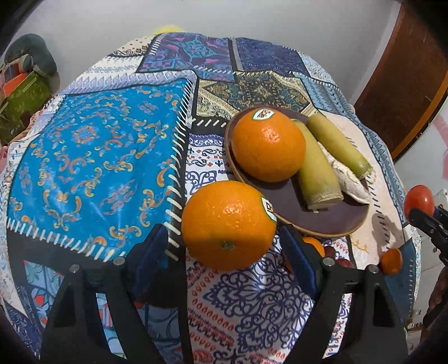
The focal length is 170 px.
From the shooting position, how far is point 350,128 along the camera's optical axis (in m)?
0.266

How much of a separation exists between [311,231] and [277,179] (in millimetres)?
52

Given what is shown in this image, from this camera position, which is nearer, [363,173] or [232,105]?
[363,173]

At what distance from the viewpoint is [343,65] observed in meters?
1.143

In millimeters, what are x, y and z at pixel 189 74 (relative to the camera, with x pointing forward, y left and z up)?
(246, 58, 177)

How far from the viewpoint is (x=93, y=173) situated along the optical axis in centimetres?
13.2

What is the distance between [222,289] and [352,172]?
0.191 meters

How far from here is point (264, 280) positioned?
119 mm

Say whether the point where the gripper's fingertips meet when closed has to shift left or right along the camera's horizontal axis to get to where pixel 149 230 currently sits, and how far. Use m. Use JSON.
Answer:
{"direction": "left", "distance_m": 0.060}

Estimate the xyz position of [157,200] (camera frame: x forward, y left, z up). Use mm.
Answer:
(131, 54, -16)

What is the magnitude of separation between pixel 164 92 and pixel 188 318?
10.43 inches

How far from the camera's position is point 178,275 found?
0.110 meters

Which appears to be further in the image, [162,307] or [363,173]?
[363,173]

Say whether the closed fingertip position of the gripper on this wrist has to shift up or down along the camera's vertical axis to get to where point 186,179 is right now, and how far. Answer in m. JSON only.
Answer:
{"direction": "up", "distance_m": 0.036}

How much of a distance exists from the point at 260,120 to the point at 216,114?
111 millimetres

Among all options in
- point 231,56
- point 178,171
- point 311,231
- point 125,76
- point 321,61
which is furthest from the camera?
point 321,61

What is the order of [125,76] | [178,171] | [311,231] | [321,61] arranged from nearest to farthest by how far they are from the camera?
[311,231] < [178,171] < [125,76] < [321,61]

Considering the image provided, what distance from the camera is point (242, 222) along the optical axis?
9.1 centimetres

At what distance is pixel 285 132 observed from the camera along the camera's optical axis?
0.126 m

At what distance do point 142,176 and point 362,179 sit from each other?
260mm

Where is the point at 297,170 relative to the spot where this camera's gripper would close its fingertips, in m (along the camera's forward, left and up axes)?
(0.010, -0.064, 0.044)

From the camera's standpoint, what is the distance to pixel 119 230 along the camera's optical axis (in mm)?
122

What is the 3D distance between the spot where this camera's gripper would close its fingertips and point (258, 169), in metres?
0.051

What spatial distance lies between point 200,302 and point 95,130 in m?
0.205

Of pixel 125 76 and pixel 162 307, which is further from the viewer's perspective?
pixel 125 76

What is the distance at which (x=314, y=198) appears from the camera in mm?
129

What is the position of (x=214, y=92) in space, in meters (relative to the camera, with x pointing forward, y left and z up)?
(0.259, 0.016, 0.146)
